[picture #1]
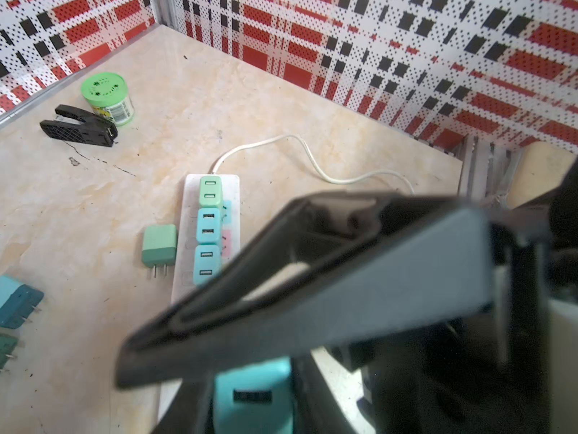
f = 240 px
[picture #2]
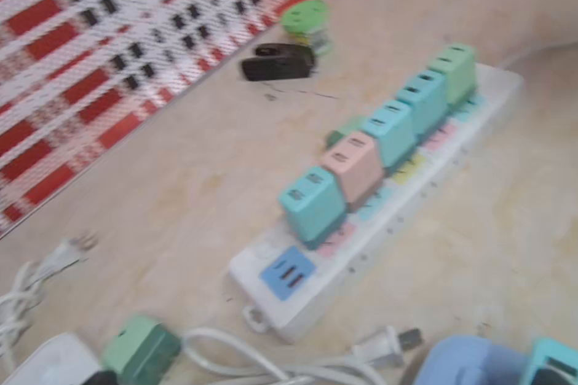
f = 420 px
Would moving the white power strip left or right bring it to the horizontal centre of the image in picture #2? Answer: Right
